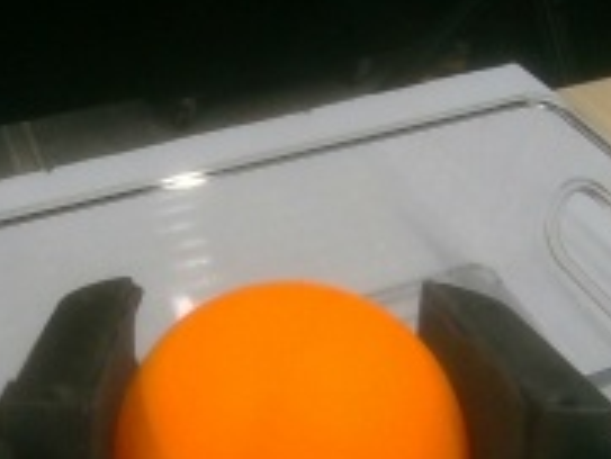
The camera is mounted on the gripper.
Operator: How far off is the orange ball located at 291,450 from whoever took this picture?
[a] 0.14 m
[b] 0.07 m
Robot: b
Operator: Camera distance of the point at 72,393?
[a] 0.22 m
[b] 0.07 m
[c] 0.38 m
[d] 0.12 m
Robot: b
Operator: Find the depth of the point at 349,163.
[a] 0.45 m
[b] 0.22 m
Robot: b
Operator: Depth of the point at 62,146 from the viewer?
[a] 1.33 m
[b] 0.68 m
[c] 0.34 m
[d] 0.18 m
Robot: a
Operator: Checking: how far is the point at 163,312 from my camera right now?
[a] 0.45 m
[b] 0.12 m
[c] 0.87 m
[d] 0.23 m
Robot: d
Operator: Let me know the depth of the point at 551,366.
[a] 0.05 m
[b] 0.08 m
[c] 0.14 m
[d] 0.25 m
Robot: b
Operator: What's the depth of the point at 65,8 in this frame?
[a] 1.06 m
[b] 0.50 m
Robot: a
